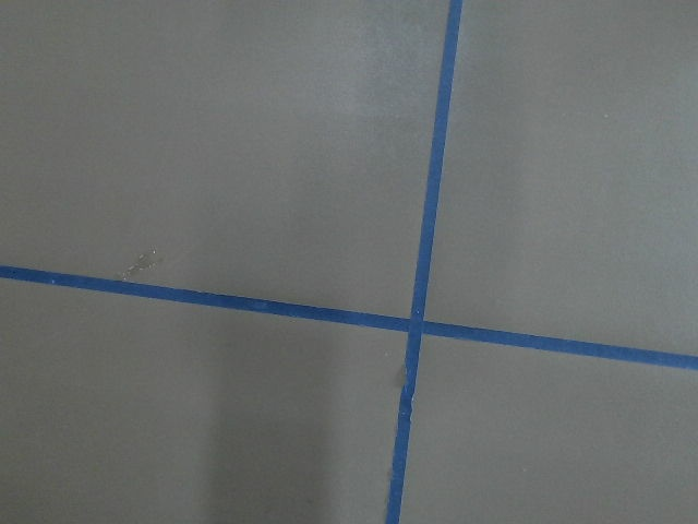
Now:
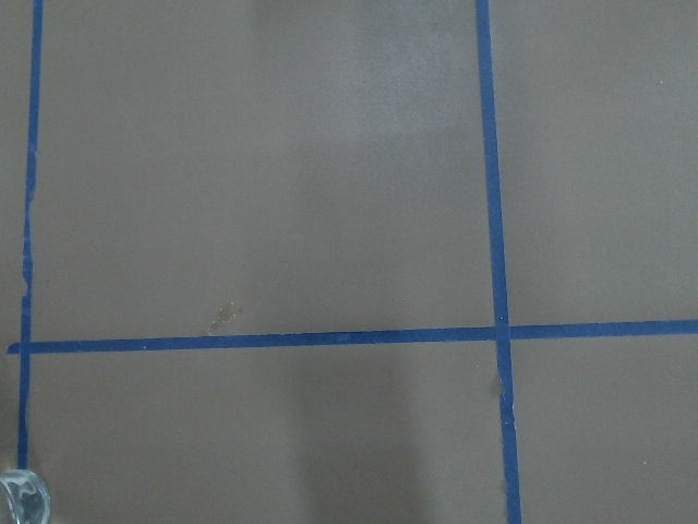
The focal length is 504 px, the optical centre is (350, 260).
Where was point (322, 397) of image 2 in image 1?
[228, 361]
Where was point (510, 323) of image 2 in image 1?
[425, 318]
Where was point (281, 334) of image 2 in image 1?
[199, 292]
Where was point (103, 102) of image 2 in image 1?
[55, 20]
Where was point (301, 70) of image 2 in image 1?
[268, 31]
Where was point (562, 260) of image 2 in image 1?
[484, 266]
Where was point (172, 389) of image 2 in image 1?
[75, 329]
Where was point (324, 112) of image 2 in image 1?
[283, 78]
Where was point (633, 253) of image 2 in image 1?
[550, 272]
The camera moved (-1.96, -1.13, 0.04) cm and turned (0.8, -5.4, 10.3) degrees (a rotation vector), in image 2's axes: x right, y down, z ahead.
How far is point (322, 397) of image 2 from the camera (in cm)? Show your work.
Match in image 1: (228, 361)
Lens distortion: small
Without the rotation = (228, 361) rotated by (-0.8, 5.4, -10.3) degrees = (297, 382)
Shift in x = 297 - 322 = -25 px
Pixels from centre = 297 - 350 = -53 px
Depth = (focal length × move right - pixels from centre × move ahead) / shift = (504 × (-1.96) - (-53) × 0.04) / (-25) = (-987.84 - (-2.12)) / (-25) = -985.72 / (-25) = 39.4 cm
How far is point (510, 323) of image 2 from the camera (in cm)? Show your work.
Match in image 1: (425, 318)
Lens distortion: small
Without the rotation = (425, 318) rotated by (-0.8, 5.4, -10.3) degrees = (484, 307)
Shift in x = 484 - 510 = -26 px
Pixels from centre = 484 - 350 = 134 px
Depth = (focal length × move right - pixels from centre × move ahead) / shift = (504 × (-1.96) - 134 × 0.04) / (-26) = (-987.84 - 5.36) / (-26) = -993.2 / (-26) = 38.2 cm
